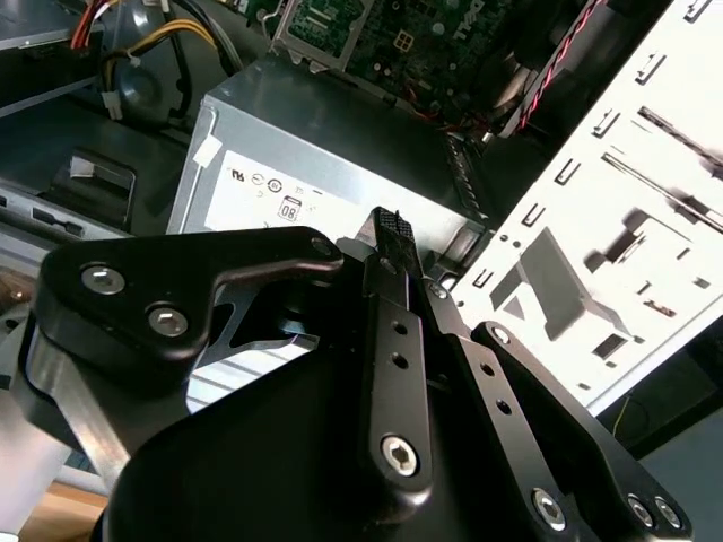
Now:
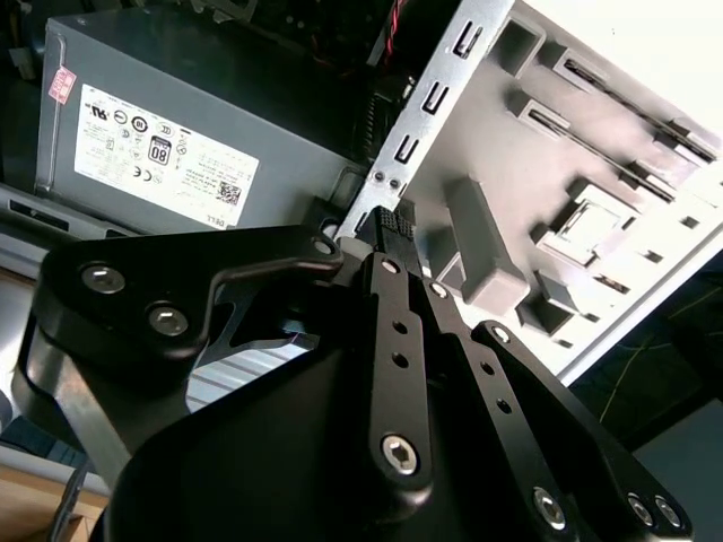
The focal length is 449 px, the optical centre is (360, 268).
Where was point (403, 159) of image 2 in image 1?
[529, 224]
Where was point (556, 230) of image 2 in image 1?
[613, 260]
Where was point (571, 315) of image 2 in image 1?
[625, 341]
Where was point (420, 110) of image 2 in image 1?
[552, 181]
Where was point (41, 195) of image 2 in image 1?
hidden
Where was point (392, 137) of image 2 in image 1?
[522, 204]
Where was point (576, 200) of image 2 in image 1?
[634, 232]
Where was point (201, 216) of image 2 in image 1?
hidden
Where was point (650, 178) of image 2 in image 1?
[710, 214]
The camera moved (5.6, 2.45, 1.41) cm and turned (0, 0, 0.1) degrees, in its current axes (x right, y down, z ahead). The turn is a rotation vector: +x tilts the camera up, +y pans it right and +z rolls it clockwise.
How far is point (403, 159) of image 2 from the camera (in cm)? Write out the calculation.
Match in image 1: (529, 224)
Lens distortion: small
Without the rotation = (529, 224) rotated by (0, 0, -0.1) degrees = (529, 224)
Shift in x = 529 - 403 = 126 px
Pixels from centre = 529 - 360 = 169 px
Depth = (focal length * move right - pixels from centre * move ahead) / shift = (449 * 5.6 - 169 * 1.41) / 126 = (2514.4 - 238.29) / 126 = 2276.11 / 126 = 18.1 cm
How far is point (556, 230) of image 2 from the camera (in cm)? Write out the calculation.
Match in image 1: (613, 260)
Lens distortion: small
Without the rotation = (613, 260) rotated by (0, 0, -0.1) degrees = (613, 260)
Shift in x = 613 - 556 = 57 px
Pixels from centre = 613 - 360 = 253 px
Depth = (focal length * move right - pixels from centre * move ahead) / shift = (449 * 5.6 - 253 * 1.41) / 57 = (2514.4 - 356.73) / 57 = 2157.67 / 57 = 37.9 cm
